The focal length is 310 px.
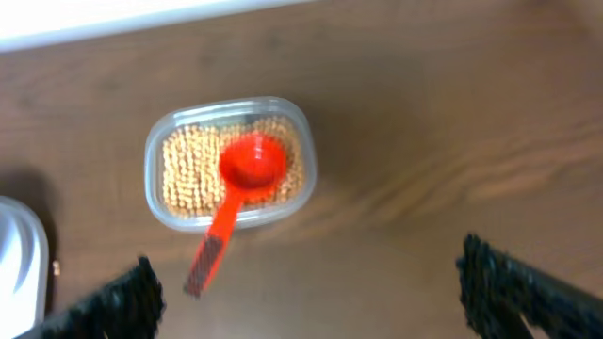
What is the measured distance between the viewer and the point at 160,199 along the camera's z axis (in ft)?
0.918

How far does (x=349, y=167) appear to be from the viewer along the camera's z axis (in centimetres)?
36.4

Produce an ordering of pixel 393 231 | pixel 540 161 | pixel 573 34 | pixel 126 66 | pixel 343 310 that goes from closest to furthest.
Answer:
pixel 343 310, pixel 393 231, pixel 540 161, pixel 126 66, pixel 573 34

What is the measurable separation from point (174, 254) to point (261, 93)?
0.718 feet

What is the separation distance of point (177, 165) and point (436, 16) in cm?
41.5

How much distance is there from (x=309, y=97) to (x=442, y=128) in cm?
17.2

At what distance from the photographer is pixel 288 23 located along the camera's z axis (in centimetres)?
43.6

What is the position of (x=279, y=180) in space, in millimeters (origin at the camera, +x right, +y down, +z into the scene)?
(-19, 12, 296)

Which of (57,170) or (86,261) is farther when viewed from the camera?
(57,170)

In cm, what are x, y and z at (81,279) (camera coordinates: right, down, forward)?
(-22.9, 11.8, 32.0)

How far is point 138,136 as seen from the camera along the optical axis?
37.4 cm

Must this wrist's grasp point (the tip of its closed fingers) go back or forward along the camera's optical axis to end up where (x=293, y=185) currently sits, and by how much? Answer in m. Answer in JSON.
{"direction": "forward", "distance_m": 0.204}

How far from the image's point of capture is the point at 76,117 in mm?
383

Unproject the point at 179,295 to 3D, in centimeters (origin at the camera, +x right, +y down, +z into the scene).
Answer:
(-12.3, 13.2, 31.5)

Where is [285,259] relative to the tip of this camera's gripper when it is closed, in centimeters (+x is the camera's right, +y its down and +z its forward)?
(-1.3, 6.3, 23.3)

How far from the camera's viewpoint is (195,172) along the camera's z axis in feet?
0.995

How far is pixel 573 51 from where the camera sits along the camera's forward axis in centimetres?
42.6

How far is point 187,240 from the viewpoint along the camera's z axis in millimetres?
333

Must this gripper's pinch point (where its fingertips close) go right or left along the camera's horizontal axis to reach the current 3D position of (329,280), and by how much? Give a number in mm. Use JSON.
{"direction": "right", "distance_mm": 32}

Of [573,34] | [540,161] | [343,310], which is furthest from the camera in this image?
[573,34]

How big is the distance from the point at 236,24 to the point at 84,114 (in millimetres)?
234

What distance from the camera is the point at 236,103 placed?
30.9cm

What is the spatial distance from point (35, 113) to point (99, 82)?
0.086 m

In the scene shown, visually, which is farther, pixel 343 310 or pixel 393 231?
pixel 393 231

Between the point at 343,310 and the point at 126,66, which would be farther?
the point at 126,66

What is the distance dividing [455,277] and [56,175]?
46.6 cm

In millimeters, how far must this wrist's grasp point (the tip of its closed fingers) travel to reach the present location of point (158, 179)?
235
